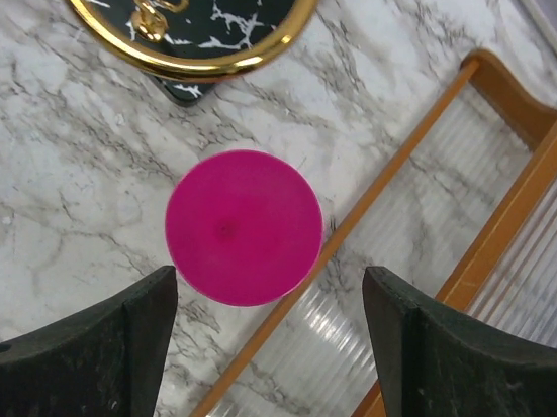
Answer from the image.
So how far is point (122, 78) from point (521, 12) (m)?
approximately 0.457 m
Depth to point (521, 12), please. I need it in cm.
approximately 47.0 cm
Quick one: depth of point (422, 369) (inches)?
approximately 3.5 in
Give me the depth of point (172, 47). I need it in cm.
approximately 34.9 cm
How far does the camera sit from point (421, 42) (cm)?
approximately 43.2 cm
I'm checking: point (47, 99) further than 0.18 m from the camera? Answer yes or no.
yes
